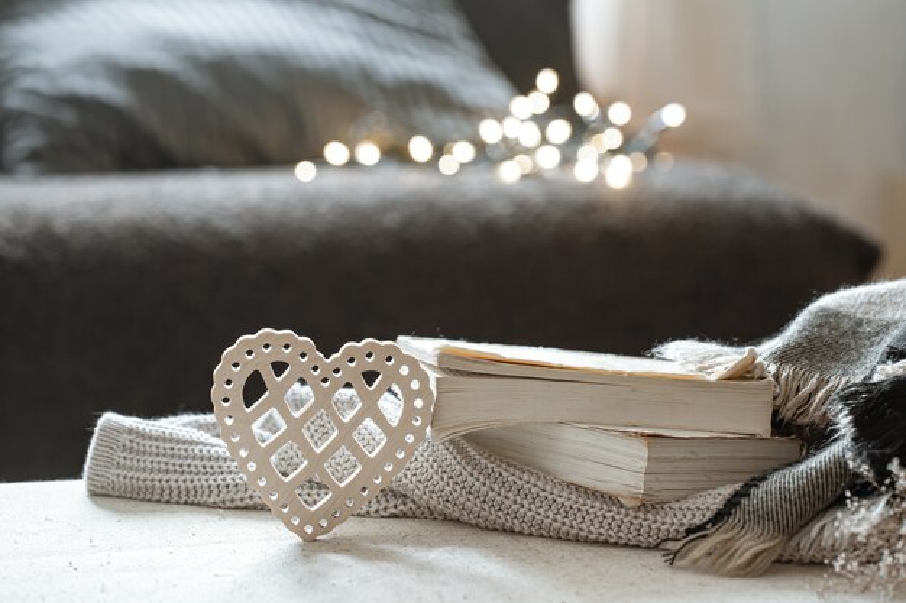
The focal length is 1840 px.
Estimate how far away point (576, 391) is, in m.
0.889
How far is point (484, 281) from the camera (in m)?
1.619
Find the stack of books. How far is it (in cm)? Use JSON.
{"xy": [602, 418], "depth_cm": 89.2}
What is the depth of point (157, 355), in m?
1.538
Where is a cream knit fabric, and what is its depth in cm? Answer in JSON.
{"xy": [410, 493], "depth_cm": 93.6}
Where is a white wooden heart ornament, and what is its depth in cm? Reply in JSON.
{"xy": [319, 424], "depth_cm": 96.2}
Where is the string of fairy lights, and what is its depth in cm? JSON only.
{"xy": [527, 140], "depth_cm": 190.4}
